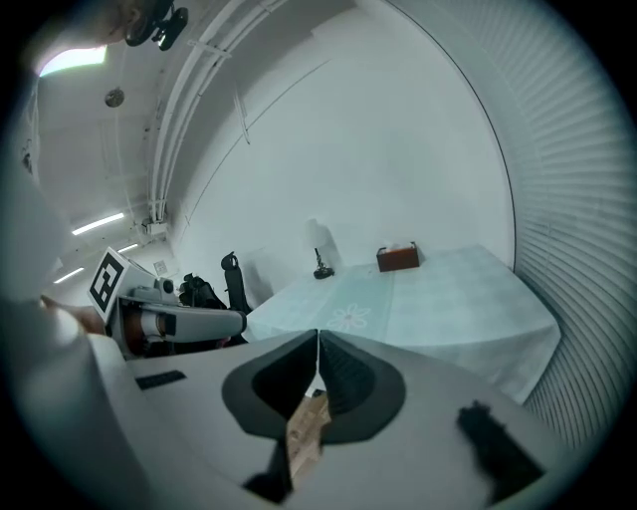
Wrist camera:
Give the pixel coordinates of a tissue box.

x=398, y=258

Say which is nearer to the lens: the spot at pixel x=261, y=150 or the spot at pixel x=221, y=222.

the spot at pixel x=261, y=150

